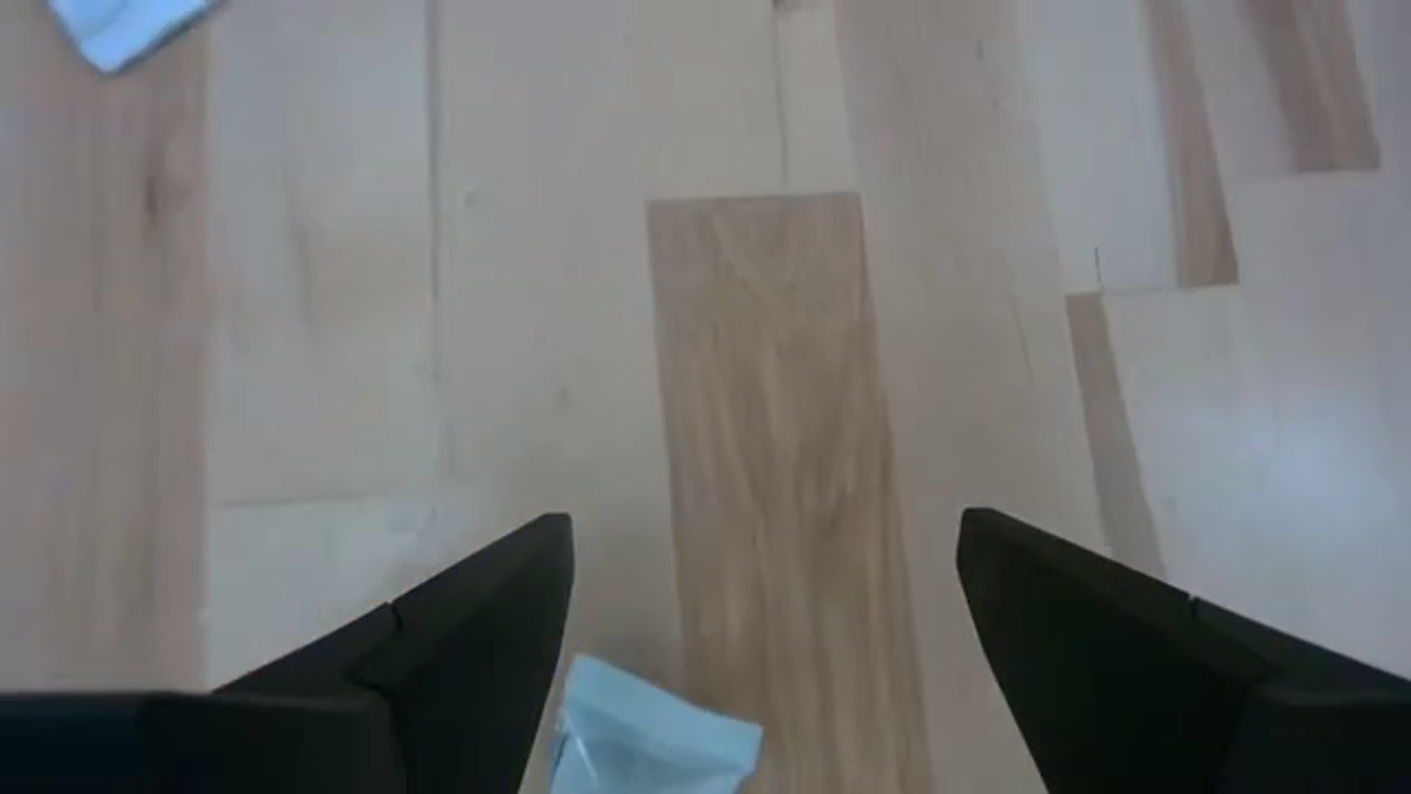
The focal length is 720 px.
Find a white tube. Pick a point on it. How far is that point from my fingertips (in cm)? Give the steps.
Where the fingertips would meet: at (776, 529), depth ≈ 11.0 cm
White tube: at (647, 744), depth ≈ 12.7 cm
Ahead = object depth − fingertip depth = 12.7 − 11.0 = 1.7 cm
Right of the fingertips ≈ -2.1 cm
Down from the fingertips ≈ 4.2 cm
Straight-line distance = √(ahead² + right² + down²) = √(1.7² + (-2.1)² + 4.2²) = 5.0 cm
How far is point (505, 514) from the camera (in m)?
0.137
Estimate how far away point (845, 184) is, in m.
0.154
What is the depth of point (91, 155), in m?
0.140
